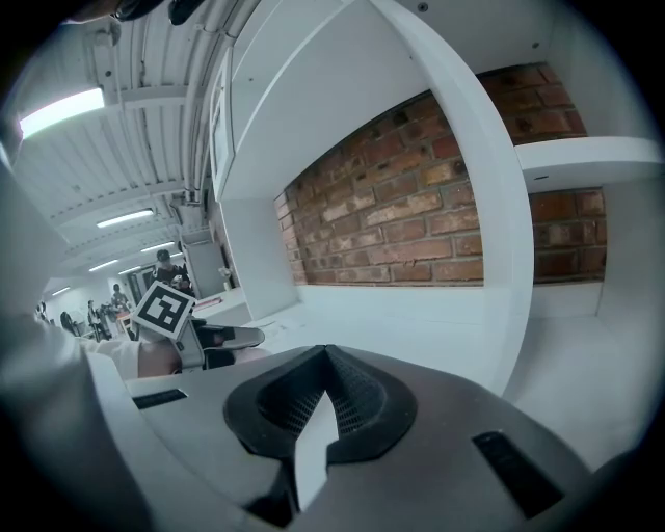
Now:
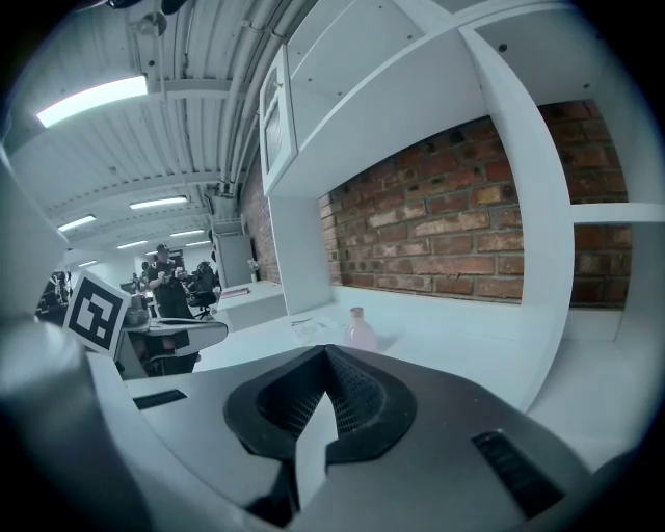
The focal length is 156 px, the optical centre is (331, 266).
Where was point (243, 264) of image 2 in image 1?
[215, 273]
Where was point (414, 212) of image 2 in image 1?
[363, 202]
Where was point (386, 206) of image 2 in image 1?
[337, 198]
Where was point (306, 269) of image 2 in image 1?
[266, 272]
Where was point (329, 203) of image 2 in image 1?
[286, 201]
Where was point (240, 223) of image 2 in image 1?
[209, 231]
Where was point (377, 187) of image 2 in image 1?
[327, 180]
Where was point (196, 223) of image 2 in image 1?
[166, 236]
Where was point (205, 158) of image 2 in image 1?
[168, 167]
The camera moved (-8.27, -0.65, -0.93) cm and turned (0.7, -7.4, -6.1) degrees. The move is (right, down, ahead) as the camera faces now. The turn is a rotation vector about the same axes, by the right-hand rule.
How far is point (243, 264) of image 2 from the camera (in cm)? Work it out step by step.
Match in image 1: (215, 273)
Lens distortion: too large to triangulate
Depth ≈ 225.5 cm
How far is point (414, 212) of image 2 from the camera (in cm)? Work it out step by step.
Match in image 1: (363, 202)
Lens distortion: too large to triangulate
Depth ≈ 44.8 cm
